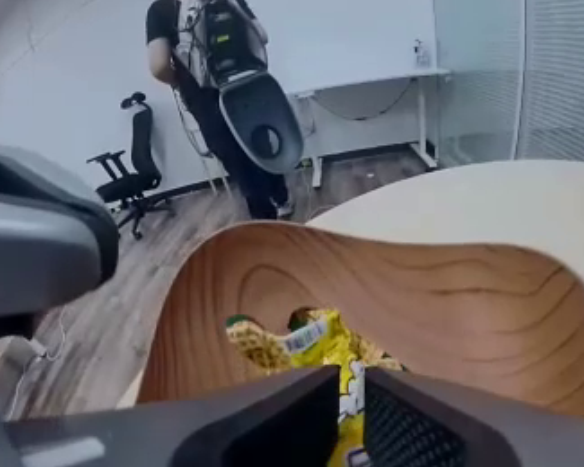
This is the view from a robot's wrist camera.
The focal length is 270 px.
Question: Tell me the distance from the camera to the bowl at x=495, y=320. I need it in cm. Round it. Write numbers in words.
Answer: twelve centimetres

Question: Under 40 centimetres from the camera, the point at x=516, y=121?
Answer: no

